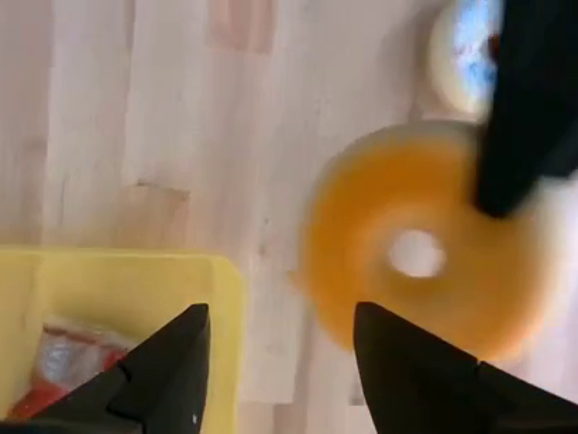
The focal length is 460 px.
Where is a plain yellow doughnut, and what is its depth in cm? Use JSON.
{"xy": [394, 190], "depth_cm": 13.4}
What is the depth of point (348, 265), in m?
0.14
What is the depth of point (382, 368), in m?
0.09
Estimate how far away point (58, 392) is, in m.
0.27
